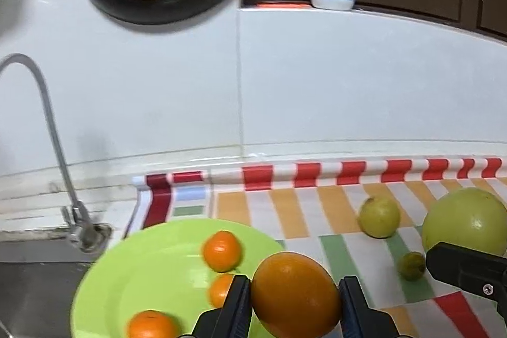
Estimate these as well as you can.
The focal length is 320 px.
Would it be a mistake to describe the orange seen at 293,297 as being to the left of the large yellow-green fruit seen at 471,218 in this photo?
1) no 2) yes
1)
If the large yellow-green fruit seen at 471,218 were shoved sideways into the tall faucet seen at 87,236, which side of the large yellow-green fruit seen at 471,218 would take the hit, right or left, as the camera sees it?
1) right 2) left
2)
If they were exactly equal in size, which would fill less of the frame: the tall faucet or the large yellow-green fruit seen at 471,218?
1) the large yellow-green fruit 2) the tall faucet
2)
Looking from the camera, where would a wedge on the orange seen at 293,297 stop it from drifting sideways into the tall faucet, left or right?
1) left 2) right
1)
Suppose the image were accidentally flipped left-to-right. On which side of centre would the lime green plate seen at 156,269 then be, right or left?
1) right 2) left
1)
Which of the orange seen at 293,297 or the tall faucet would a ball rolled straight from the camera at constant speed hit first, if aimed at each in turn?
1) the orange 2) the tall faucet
1)
